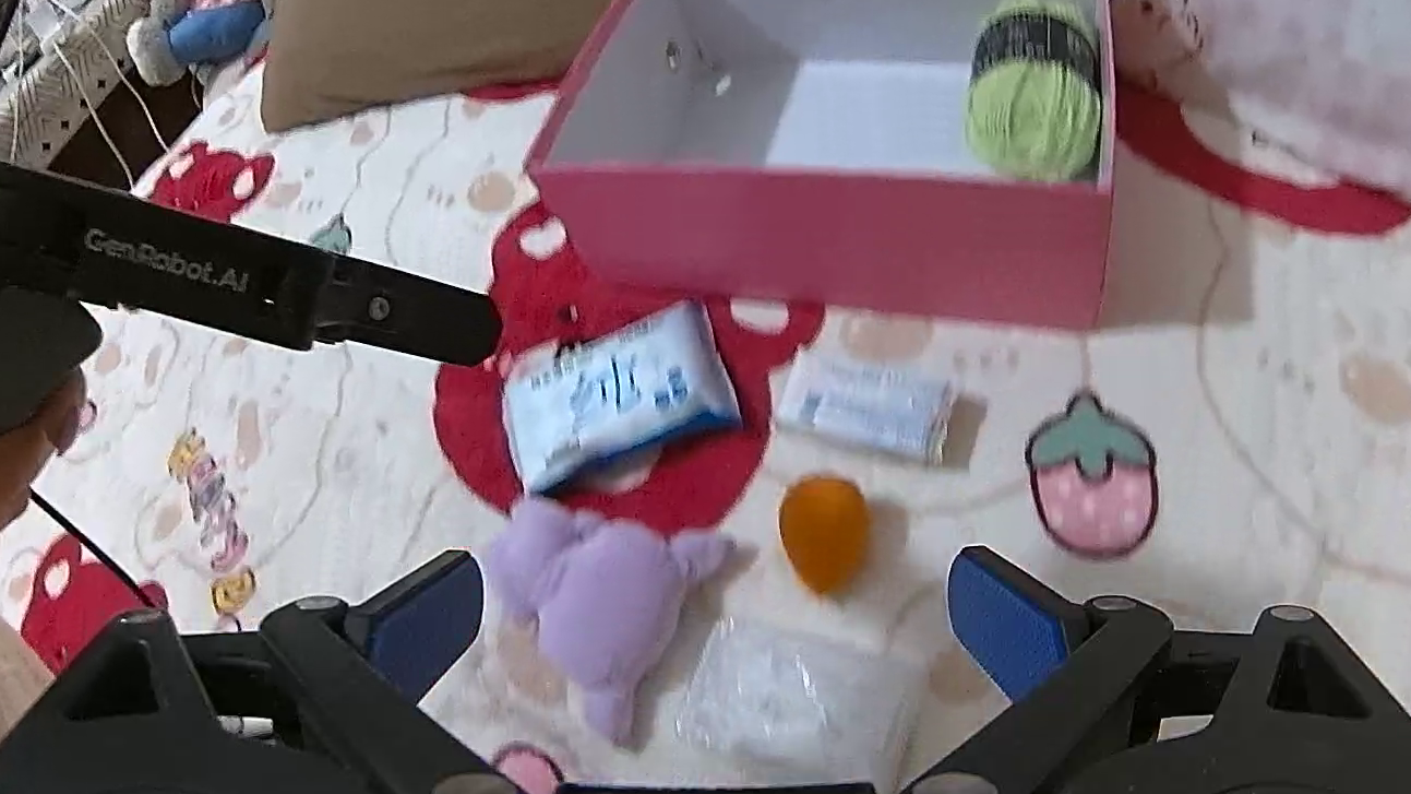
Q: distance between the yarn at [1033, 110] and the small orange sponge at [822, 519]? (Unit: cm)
Somewhere around 23.1 centimetres.
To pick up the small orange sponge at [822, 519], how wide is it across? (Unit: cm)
The small orange sponge at [822, 519]: about 3.7 centimetres.
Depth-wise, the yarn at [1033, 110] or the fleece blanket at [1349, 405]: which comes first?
The fleece blanket is closer.
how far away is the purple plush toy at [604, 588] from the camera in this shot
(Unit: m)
Roughly 0.344 metres.
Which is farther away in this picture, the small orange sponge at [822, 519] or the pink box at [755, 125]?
Farther: the pink box
